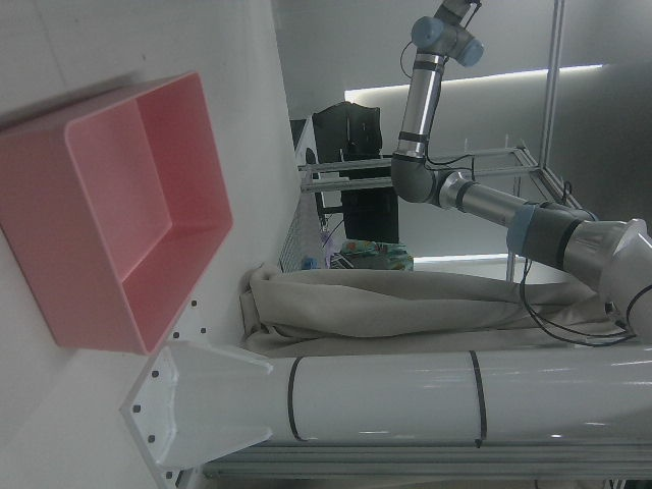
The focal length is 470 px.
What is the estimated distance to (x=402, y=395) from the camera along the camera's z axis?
0.650 metres

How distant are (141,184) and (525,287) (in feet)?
2.868

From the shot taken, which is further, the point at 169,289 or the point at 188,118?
the point at 188,118

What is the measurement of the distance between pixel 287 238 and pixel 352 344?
61.9 cm

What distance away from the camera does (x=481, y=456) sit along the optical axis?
74.9cm

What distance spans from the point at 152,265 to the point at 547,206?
0.849m

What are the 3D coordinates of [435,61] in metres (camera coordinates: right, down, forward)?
(0.277, -0.468, 1.217)

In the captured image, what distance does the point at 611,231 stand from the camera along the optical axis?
0.882m

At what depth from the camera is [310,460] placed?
807 millimetres

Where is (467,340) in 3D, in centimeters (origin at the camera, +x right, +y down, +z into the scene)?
(30.8, 21.8, 104.3)

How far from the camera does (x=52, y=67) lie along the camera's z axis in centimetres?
50.8

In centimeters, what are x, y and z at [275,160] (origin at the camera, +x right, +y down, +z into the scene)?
(-16.6, -25.8, 147.6)

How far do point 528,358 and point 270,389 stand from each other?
369mm

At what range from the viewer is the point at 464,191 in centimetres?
129.9

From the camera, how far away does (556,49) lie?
147.3 cm

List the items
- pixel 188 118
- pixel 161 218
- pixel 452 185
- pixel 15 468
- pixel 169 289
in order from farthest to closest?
pixel 452 185 → pixel 161 218 → pixel 188 118 → pixel 169 289 → pixel 15 468

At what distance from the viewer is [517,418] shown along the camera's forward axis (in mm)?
626

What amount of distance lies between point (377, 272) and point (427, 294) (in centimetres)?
12.9

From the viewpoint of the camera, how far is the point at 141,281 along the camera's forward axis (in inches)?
24.03

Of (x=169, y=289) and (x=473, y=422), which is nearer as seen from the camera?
(x=169, y=289)

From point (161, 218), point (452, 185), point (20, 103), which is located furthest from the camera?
point (452, 185)

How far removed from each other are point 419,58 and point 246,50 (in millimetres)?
453

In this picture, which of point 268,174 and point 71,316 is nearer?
point 71,316
